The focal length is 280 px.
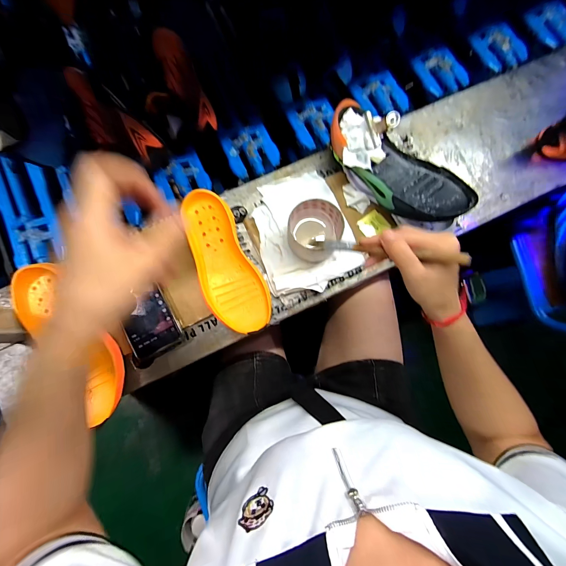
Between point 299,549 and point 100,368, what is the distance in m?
0.356

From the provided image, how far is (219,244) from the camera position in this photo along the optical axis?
17.29 inches

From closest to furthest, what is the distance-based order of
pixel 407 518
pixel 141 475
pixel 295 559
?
pixel 295 559
pixel 407 518
pixel 141 475

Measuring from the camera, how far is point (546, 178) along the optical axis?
0.493 metres

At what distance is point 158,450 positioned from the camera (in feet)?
3.584

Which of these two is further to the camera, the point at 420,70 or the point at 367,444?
the point at 420,70

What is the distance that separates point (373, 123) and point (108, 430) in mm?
1251

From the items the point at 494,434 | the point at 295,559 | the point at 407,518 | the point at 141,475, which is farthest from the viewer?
the point at 141,475

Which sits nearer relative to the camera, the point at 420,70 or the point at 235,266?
the point at 235,266

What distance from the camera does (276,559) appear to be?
17.1 cm

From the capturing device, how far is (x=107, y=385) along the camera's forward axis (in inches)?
15.78

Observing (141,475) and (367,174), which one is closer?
(367,174)

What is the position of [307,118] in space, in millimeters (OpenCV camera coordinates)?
(47, -317, 540)

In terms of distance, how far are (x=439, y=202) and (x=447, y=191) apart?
0.023m

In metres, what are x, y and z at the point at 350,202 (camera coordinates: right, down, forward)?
(0.114, -0.135, 0.467)

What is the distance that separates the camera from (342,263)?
0.450 metres

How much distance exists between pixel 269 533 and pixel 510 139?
68.9cm

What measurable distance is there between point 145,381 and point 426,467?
0.391 meters

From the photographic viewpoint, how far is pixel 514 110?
20.57 inches

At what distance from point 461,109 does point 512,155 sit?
12.6 centimetres

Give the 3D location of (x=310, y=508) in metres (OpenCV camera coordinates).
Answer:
(0.022, 0.177, 0.219)

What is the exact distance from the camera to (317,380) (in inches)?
19.56

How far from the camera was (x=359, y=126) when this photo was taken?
43.4 cm
